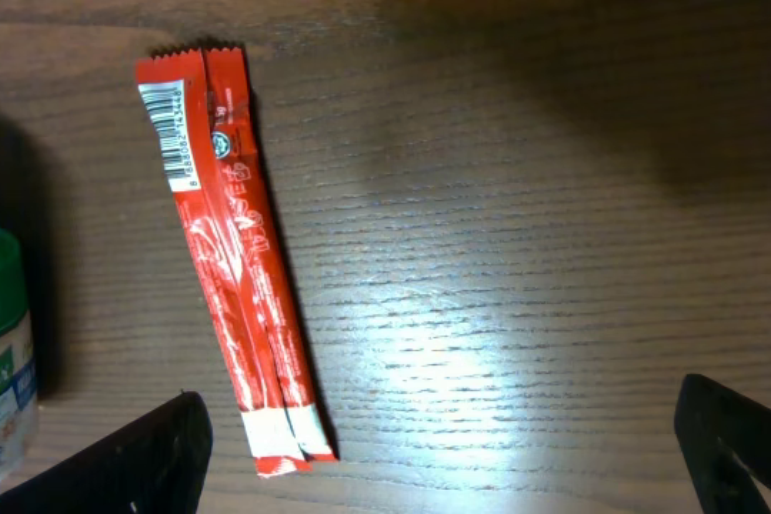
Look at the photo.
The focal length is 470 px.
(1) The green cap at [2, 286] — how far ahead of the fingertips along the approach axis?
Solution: Roughly 6.0 cm ahead of the tips.
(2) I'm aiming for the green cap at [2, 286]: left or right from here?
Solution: Hmm, left.
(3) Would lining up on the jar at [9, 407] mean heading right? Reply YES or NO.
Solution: NO
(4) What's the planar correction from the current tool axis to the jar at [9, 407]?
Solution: The gripper should go 14.6 cm to the left and 4.3 cm down.
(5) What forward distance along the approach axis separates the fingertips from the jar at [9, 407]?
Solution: It's 5.0 cm.
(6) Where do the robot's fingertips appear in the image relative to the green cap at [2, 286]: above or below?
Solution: In the image, the robot's fingertips are below the green cap at [2, 286].
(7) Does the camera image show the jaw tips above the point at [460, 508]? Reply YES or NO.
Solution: YES.
